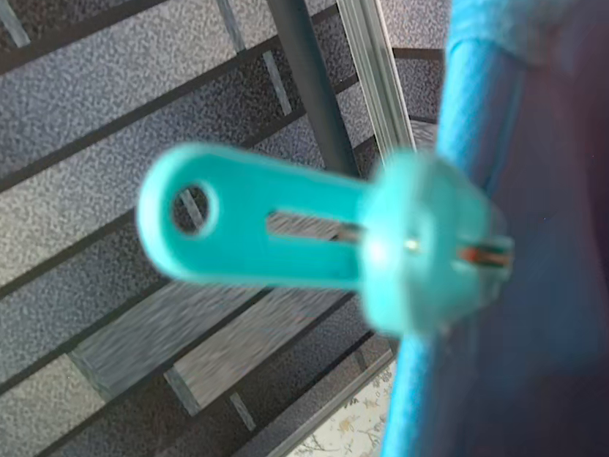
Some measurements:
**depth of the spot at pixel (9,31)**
It's roughly 42.5 centimeters from the lens.

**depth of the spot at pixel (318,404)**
It's roughly 76.5 centimeters from the lens.

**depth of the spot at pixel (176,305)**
It's roughly 58.9 centimeters from the lens.

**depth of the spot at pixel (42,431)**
It's roughly 55.3 centimeters from the lens.

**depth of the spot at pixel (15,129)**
It's roughly 45.0 centimeters from the lens.

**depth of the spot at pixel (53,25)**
It's roughly 44.0 centimeters from the lens.

